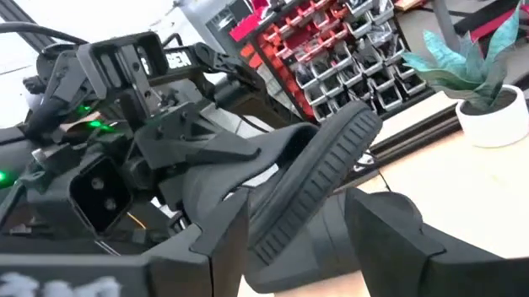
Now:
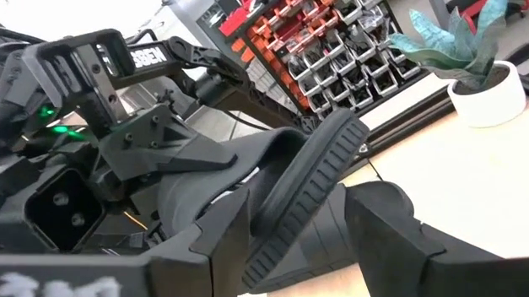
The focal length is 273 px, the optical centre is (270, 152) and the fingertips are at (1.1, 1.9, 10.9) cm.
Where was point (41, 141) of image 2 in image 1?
[74, 135]
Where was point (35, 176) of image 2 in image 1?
[76, 162]
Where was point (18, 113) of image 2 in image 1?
[63, 108]
